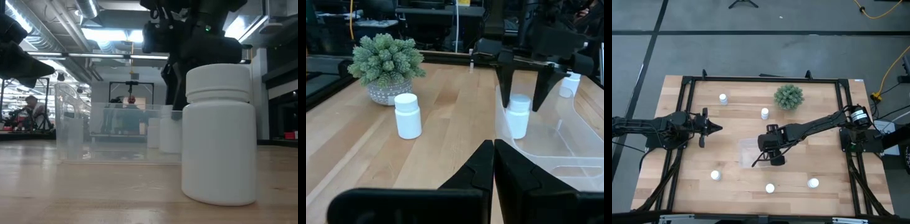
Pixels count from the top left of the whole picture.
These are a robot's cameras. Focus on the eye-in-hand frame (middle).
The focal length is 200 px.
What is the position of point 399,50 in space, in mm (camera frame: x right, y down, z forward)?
(-113, -127, 421)

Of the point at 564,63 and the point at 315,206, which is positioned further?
the point at 564,63

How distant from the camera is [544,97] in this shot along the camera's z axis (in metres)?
0.335

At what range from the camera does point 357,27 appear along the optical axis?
207.9cm

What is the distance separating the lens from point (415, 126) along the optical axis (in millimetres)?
354

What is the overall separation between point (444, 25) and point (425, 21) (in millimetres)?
101

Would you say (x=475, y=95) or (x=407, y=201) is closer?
(x=407, y=201)

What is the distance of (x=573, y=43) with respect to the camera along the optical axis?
0.793ft

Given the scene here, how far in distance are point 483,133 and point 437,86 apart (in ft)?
0.811

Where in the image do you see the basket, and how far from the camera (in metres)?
[591,163], 0.208 metres

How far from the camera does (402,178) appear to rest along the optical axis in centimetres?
28.3

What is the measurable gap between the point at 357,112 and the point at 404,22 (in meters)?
0.861

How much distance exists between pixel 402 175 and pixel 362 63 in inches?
9.25

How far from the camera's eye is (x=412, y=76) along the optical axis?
1.399ft

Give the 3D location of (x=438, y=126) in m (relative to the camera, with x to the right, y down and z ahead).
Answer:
(-0.032, 0.028, 0.398)

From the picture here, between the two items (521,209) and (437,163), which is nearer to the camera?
(521,209)

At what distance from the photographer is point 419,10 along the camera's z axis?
1077mm

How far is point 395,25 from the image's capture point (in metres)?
2.167
